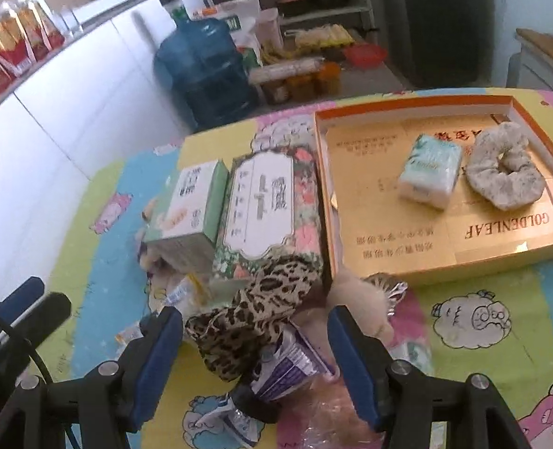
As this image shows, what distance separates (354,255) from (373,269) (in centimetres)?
2.2

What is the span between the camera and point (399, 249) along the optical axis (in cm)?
23.8

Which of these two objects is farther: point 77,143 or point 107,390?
point 77,143

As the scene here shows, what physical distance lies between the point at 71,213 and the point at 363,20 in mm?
2099

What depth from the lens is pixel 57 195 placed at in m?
0.43

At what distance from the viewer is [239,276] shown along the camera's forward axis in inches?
8.08

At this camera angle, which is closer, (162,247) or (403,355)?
(403,355)

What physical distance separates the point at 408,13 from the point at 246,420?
199.6 cm

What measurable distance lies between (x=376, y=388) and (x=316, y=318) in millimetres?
127

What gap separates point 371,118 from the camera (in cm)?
33.7

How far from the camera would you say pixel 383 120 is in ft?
1.10

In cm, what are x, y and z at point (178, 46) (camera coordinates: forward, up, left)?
(77.6, 59.2, 31.2)

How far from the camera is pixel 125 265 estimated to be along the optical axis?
12.85 inches

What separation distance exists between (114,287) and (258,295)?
0.835ft

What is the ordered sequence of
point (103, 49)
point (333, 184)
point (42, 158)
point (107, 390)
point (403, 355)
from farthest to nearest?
1. point (103, 49)
2. point (42, 158)
3. point (333, 184)
4. point (403, 355)
5. point (107, 390)

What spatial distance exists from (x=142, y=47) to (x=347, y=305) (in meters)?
0.98

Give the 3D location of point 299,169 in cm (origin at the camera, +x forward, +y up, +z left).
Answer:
(25.3, 4.9, -2.1)

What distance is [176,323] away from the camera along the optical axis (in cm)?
10.7

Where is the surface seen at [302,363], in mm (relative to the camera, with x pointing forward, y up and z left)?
(162, -85, -17)

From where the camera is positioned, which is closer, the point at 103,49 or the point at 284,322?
the point at 284,322

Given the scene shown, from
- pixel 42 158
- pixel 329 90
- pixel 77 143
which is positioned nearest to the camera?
pixel 42 158

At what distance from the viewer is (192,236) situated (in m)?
0.23

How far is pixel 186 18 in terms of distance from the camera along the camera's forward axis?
73.9 cm
